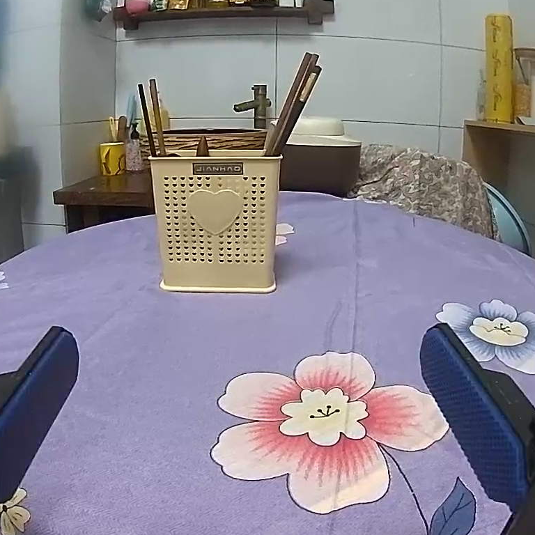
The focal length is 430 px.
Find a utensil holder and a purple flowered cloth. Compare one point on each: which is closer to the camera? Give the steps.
Utensil holder: at (214, 205), depth ≈ 46.0 cm
Purple flowered cloth: at (249, 481), depth ≈ 21.6 cm
Comparison: 21.6 < 46.0
Answer: purple flowered cloth
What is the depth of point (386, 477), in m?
0.212
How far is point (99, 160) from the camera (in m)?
1.410
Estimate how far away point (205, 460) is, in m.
0.233
